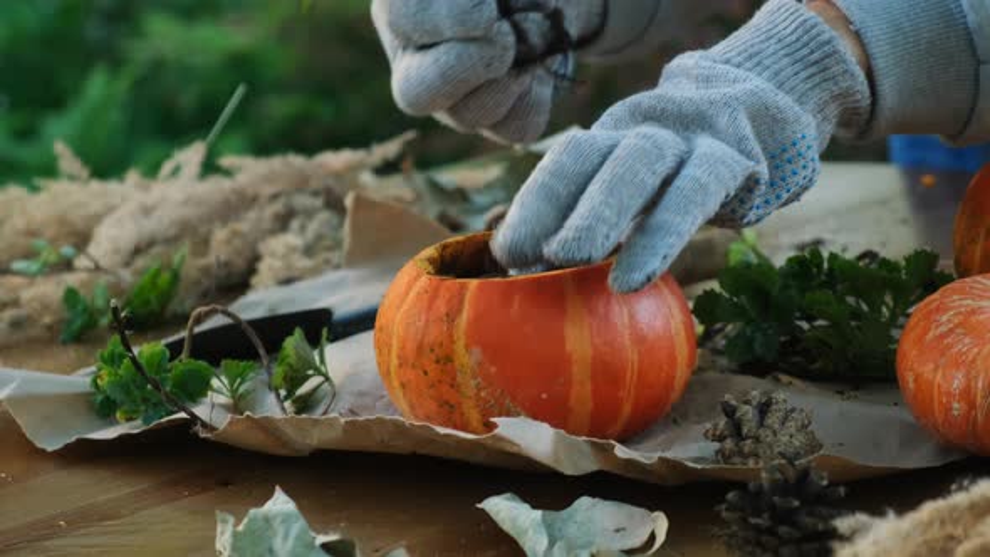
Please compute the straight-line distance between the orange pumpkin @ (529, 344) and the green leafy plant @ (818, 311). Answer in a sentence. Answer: A string stretched from the orange pumpkin @ (529, 344) to the green leafy plant @ (818, 311) would measure 0.23 m.
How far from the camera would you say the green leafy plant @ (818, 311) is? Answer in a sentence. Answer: From where the picture was taken, the green leafy plant @ (818, 311) is about 1.40 m away.
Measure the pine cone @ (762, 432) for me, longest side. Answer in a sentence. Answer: The physical length of the pine cone @ (762, 432) comes to roughly 0.07 m.
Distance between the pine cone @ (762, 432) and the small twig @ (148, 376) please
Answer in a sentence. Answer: The actual distance between the pine cone @ (762, 432) and the small twig @ (148, 376) is close to 0.42 m.
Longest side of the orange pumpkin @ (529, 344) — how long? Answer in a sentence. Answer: Along its longest axis, the orange pumpkin @ (529, 344) measures 0.21 m.
